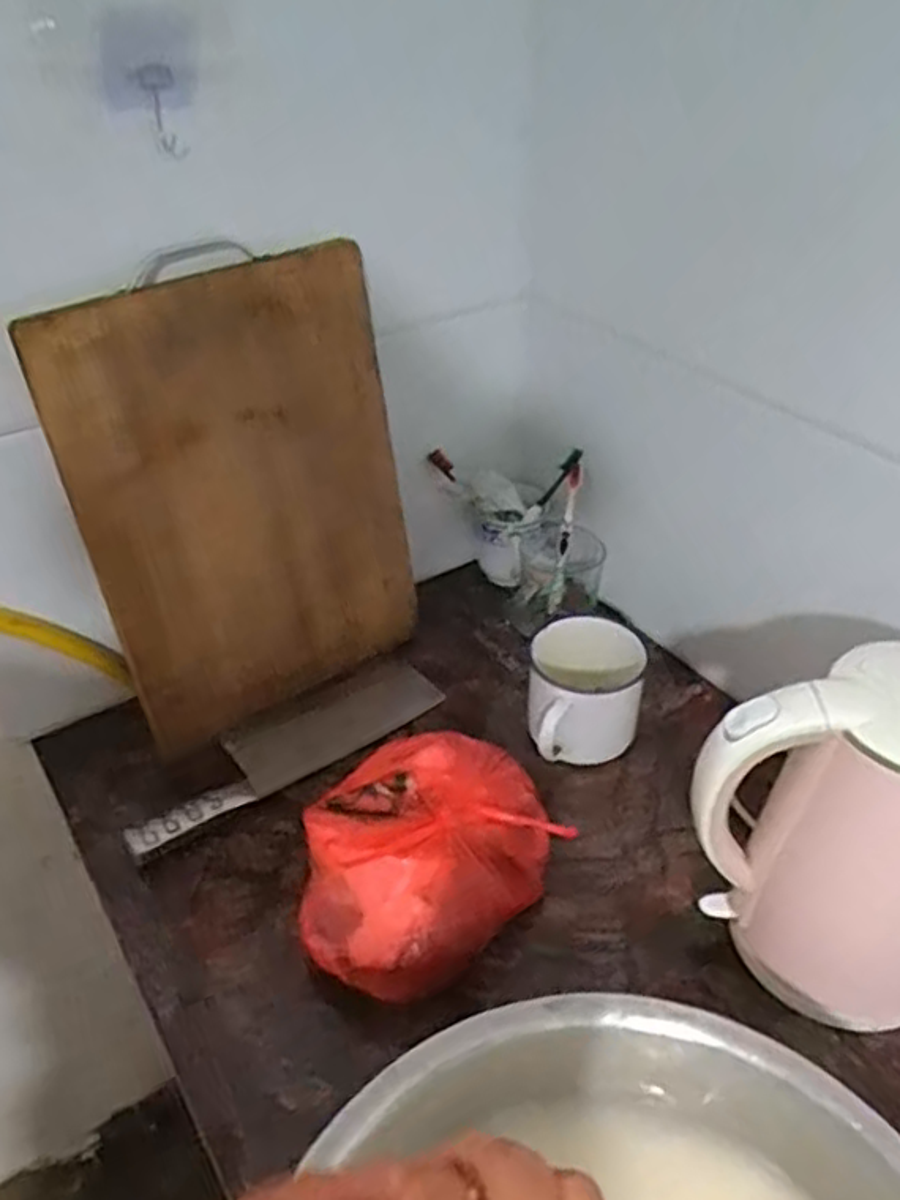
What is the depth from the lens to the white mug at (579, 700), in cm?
81.2
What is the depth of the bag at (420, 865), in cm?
69.3
